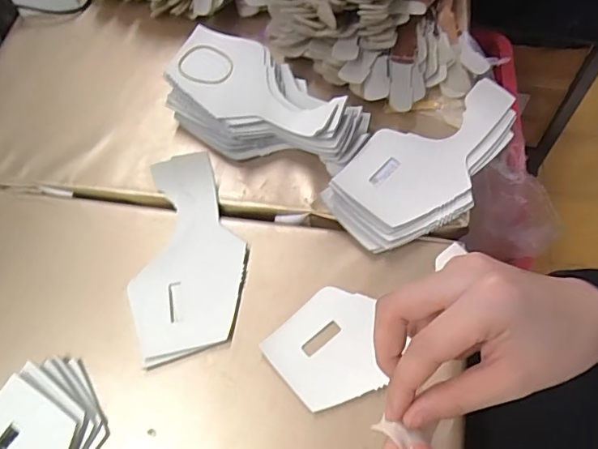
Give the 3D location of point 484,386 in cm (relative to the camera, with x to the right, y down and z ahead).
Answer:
(8.9, 7.7, 23.4)

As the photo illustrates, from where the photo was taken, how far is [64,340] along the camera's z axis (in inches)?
16.19

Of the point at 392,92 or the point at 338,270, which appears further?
the point at 392,92

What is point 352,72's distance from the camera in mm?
465

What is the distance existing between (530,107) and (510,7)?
0.281m

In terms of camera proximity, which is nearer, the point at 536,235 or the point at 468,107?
the point at 468,107

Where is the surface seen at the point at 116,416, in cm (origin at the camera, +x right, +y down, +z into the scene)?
(-14.0, 14.7, 37.4)

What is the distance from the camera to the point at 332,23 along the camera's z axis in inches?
18.25

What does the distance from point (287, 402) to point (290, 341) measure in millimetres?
46

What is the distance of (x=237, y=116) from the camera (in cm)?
45.0

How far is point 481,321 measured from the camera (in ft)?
0.733

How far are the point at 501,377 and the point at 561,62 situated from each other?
90.6cm

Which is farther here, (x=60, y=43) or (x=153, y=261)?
(x=60, y=43)

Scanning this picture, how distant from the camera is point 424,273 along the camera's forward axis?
1.357 ft

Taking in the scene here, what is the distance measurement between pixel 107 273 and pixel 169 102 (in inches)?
6.91

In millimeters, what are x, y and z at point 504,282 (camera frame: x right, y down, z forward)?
(95, 27, 225)

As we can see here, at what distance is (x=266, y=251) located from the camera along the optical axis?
17.18 inches

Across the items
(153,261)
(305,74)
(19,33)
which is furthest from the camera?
(19,33)

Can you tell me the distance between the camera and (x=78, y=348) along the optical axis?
1.330 feet

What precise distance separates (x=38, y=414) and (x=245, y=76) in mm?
337

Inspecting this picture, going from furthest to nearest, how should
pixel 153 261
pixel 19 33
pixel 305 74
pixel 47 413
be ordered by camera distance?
pixel 19 33 → pixel 305 74 → pixel 153 261 → pixel 47 413

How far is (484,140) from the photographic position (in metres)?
0.452

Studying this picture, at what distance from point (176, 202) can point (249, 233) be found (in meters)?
0.077
